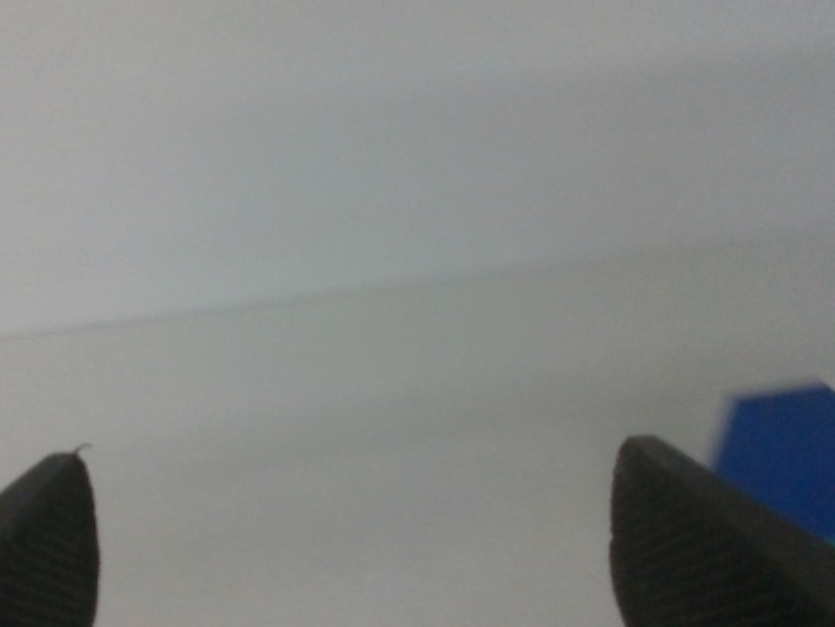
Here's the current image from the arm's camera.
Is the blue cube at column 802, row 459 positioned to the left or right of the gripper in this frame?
right
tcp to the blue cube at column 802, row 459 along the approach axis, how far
About 208 mm along the axis.
